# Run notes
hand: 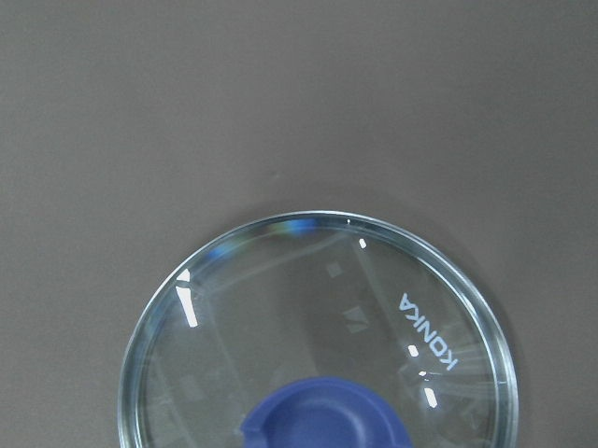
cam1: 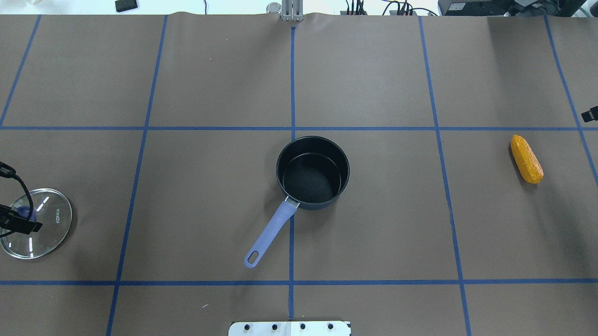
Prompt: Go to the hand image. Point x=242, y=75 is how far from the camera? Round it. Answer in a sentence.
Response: Its depth is about 20 cm.

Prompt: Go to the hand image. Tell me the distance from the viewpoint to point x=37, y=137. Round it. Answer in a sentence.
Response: It's 20 cm away.

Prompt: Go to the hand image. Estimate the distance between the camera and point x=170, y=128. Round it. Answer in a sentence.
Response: I'd say 20 cm.

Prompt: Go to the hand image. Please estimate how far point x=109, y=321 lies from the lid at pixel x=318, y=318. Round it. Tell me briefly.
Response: Around 10 cm.

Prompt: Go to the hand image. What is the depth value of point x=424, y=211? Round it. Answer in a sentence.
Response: It's about 20 cm away.

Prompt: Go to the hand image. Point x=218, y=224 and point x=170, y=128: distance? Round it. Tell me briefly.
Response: About 5 cm apart.

